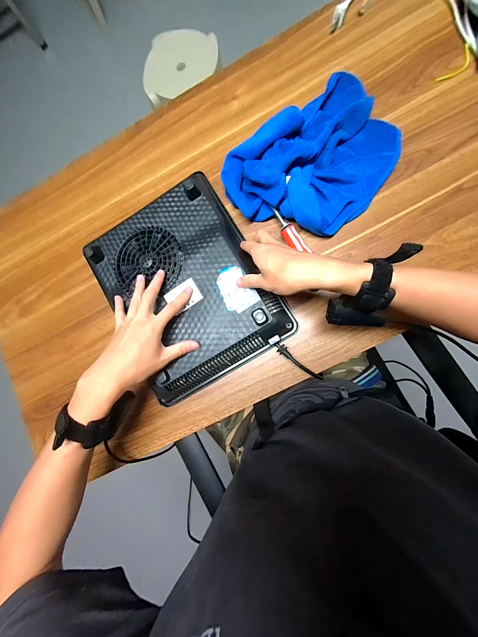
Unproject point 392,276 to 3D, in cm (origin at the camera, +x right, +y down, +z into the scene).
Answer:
(16.3, -4.5, 26.3)

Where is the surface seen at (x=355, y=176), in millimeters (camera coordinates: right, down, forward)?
(194, -238, 414)

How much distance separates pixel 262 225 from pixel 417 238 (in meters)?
0.26

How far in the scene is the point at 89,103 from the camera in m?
1.73

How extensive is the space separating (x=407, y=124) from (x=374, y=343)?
0.38 meters

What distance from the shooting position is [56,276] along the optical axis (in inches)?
19.30

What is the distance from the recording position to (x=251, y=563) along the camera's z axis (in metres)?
0.24

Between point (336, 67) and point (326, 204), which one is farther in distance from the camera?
point (336, 67)

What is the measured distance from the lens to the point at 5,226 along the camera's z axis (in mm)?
514

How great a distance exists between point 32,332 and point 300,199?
0.56 m

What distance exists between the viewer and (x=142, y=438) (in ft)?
1.47

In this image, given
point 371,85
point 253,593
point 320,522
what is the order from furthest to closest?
1. point 371,85
2. point 320,522
3. point 253,593

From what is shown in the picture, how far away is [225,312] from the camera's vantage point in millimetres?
387

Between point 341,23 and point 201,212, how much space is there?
17.73 inches

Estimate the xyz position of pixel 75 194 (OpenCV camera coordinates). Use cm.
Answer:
(-33.1, -25.1, 50.3)

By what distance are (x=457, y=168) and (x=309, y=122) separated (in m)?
0.26

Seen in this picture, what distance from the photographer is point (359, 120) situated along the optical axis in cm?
41.9

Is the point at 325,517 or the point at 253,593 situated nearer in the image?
the point at 253,593

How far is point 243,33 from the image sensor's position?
1728 mm

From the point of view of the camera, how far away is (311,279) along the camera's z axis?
0.942 ft

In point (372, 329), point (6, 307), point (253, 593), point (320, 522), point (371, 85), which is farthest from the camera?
point (6, 307)

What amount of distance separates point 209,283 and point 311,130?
0.31 metres

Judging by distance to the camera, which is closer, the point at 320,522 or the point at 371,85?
the point at 320,522
